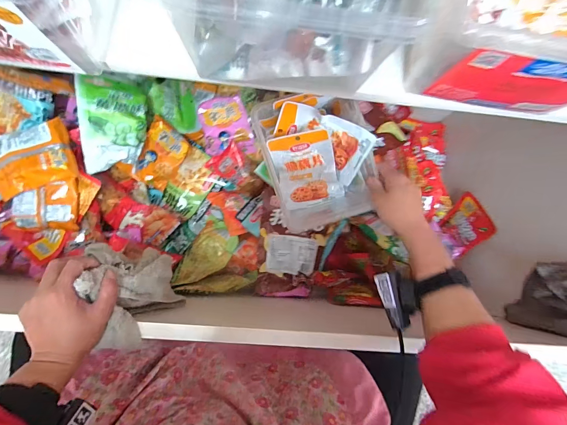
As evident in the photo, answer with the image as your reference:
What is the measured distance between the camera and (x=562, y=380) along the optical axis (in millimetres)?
1036

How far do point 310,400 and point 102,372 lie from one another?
309 mm

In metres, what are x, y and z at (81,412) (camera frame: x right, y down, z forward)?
(-0.220, 0.218, 0.337)

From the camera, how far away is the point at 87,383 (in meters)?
0.436

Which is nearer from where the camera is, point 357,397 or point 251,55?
point 251,55

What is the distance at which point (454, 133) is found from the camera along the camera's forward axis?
2.999 feet

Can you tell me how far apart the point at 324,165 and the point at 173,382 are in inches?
16.52

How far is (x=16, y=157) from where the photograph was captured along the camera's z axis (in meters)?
0.592

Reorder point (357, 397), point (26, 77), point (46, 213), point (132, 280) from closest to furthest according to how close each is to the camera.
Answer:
point (132, 280) → point (357, 397) → point (26, 77) → point (46, 213)

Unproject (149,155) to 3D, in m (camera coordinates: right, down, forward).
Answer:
(-0.315, -0.134, 0.730)

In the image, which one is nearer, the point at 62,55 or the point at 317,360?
the point at 62,55

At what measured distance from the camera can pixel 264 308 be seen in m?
0.687

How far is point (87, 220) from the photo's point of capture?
0.671 m

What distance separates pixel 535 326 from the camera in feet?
1.891

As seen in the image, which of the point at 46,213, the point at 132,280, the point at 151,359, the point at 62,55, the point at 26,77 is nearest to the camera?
the point at 62,55

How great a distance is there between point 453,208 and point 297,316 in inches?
20.99

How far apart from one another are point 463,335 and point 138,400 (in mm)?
424

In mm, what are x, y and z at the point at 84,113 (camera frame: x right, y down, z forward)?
(-399, -200, 621)

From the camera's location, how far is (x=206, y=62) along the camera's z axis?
30.0 centimetres

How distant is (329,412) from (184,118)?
0.697 meters

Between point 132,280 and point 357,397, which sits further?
point 357,397

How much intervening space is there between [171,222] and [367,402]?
561 mm

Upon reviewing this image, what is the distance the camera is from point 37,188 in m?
0.620
